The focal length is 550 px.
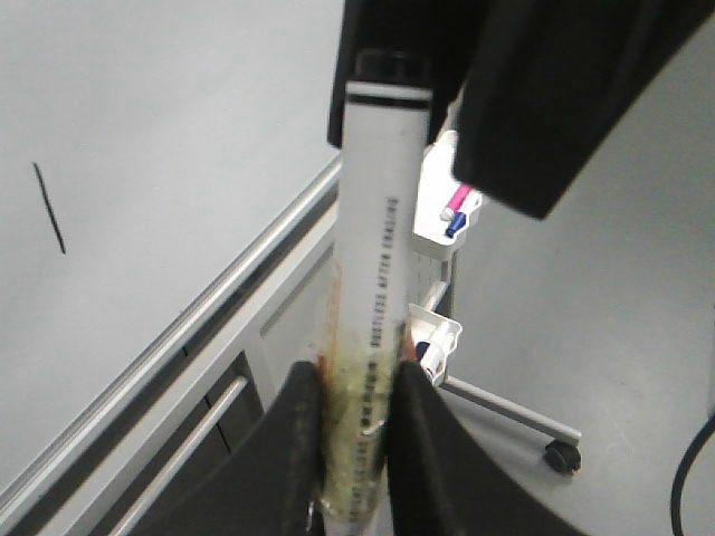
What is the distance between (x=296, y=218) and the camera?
0.408 m

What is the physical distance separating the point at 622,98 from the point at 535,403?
1.260 meters

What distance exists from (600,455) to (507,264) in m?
0.545

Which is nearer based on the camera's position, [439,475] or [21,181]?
[439,475]

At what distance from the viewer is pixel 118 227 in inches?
10.66

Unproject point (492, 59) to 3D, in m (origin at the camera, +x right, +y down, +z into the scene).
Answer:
(0.020, -0.028, 0.082)

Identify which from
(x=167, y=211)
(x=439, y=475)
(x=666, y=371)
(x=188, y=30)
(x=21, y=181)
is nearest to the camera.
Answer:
(x=439, y=475)

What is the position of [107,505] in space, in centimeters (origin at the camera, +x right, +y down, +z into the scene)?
(-14.9, 15.5, 33.1)

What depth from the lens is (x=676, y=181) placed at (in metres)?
1.745

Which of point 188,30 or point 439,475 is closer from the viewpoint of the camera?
point 439,475

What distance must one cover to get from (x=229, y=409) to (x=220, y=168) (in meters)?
0.205

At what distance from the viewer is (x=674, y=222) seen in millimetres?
1619

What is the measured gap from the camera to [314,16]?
360 mm

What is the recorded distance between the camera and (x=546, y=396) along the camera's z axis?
4.082 ft

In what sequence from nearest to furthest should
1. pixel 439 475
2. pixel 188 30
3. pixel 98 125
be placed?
1. pixel 439 475
2. pixel 98 125
3. pixel 188 30

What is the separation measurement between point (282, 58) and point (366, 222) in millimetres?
276

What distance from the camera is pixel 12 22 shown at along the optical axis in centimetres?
19.9

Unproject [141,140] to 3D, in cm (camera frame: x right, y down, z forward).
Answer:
(-10.4, -5.1, 26.6)

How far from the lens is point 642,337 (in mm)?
1344

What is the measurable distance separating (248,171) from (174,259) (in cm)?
7.4

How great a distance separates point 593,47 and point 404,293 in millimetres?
50

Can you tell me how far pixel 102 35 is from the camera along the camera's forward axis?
0.761 feet

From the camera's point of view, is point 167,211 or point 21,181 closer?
point 21,181
